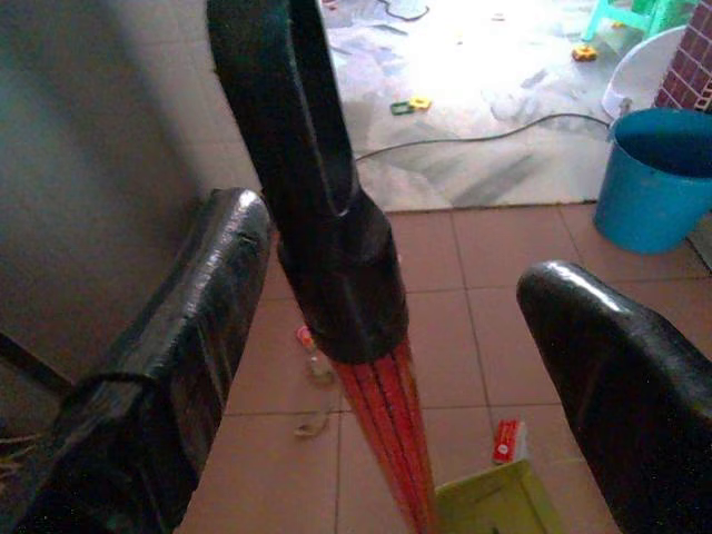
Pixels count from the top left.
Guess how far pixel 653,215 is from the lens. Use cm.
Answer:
95.8 cm.
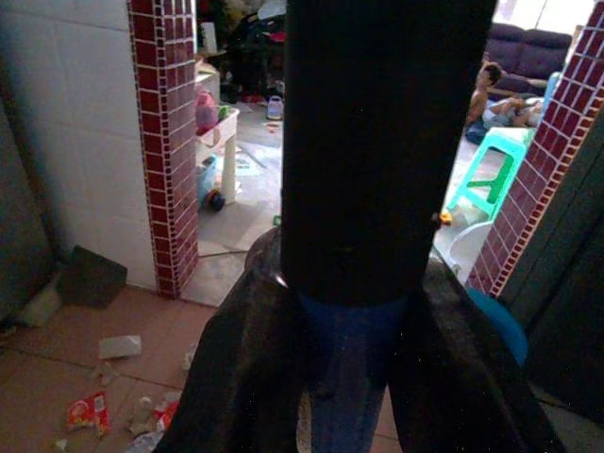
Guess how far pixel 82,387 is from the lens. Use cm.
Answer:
87.7 cm.
